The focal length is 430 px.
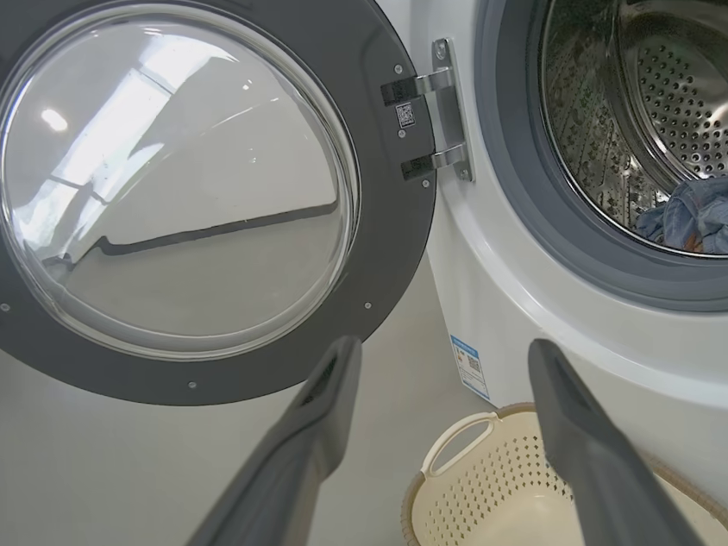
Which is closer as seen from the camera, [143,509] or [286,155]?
[286,155]

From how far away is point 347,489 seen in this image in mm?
588

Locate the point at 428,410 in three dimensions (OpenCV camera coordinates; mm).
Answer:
(105, 224, 677)

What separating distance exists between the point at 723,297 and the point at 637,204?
0.877 feet

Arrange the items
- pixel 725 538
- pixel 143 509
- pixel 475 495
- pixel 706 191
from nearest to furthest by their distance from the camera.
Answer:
pixel 725 538 < pixel 706 191 < pixel 475 495 < pixel 143 509

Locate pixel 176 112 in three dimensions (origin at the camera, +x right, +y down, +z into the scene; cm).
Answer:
(-14.3, -12.4, 35.1)

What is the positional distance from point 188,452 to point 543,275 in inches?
25.83

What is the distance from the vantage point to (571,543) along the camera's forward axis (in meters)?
0.44

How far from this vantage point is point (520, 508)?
491 mm

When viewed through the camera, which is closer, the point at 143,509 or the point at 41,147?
the point at 41,147

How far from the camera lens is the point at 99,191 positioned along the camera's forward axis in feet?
1.17

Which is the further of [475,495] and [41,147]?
[475,495]

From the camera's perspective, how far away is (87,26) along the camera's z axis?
327 mm

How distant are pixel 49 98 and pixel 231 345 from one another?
22.6cm

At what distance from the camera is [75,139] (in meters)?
0.34

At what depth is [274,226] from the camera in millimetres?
401

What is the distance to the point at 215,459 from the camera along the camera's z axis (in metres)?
0.72

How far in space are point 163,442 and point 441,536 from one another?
54.9 centimetres

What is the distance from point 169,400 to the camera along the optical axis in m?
0.47

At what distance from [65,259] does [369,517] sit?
1.454ft

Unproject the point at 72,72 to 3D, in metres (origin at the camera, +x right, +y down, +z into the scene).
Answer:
(-0.208, -0.144, 0.332)

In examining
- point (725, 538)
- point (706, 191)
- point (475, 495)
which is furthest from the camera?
point (475, 495)

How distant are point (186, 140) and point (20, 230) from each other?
14.4 centimetres
